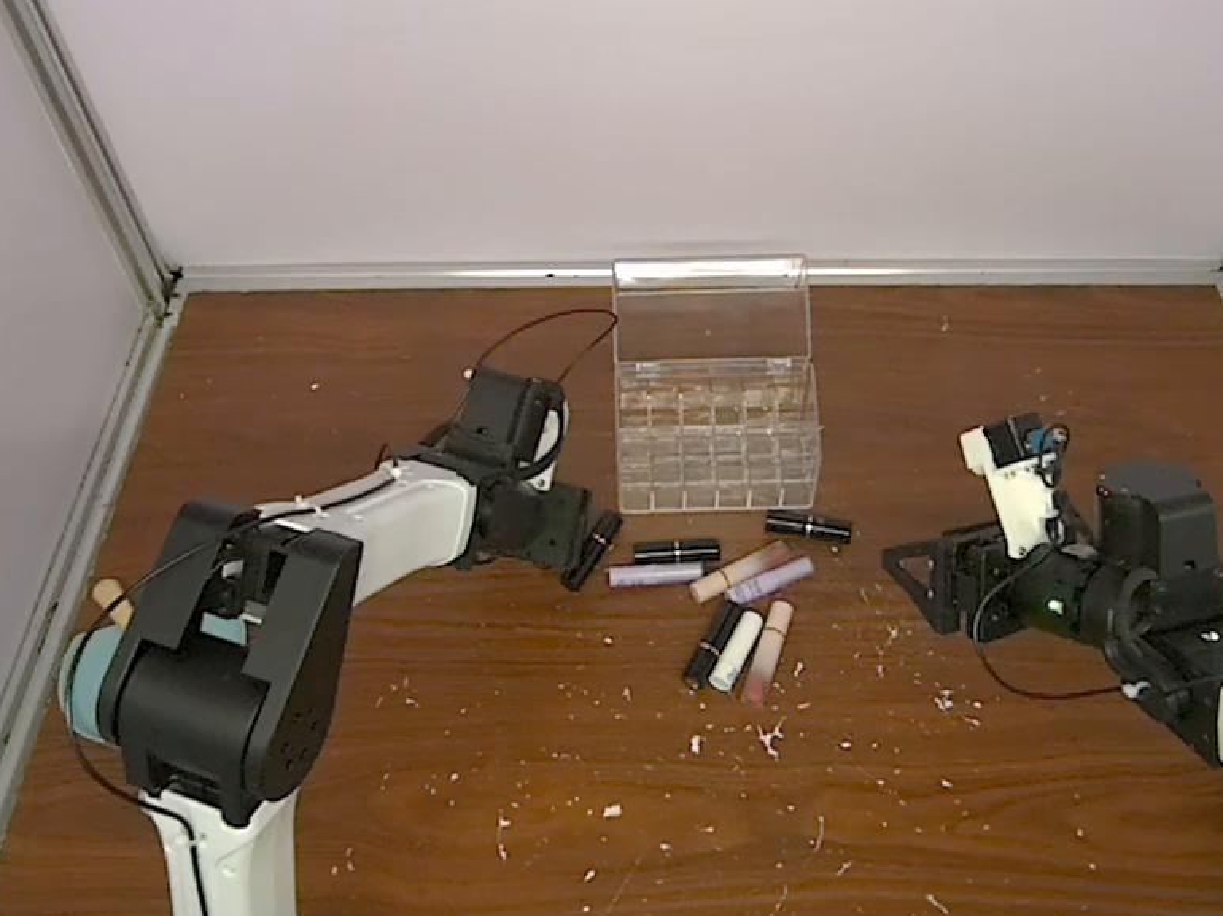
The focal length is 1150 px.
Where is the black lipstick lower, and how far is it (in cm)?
(724, 614), 97.0 cm
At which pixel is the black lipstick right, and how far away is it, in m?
(780, 519), 1.032 m
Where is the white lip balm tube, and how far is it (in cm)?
(741, 635), 95.4 cm
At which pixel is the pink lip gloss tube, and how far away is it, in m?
(772, 646), 0.945 m
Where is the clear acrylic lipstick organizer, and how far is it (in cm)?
(716, 385), 108.0 cm
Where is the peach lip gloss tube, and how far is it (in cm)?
(710, 586), 98.2 cm
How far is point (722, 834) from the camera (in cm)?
86.3
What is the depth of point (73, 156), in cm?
111.4
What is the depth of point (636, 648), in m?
0.967
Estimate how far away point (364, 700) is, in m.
0.937
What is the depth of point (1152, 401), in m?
1.139
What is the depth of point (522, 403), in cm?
84.5
